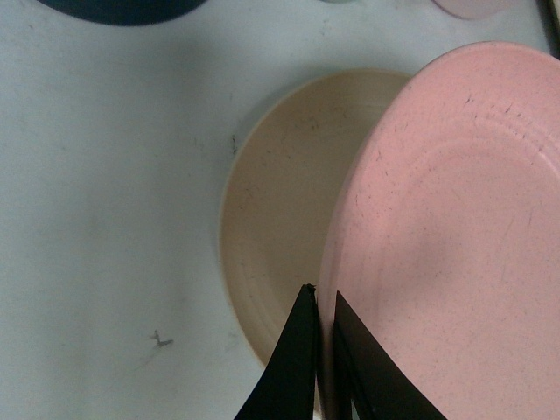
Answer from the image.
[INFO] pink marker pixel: no pink marker visible
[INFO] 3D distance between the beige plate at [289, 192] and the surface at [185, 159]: 2.5 inches
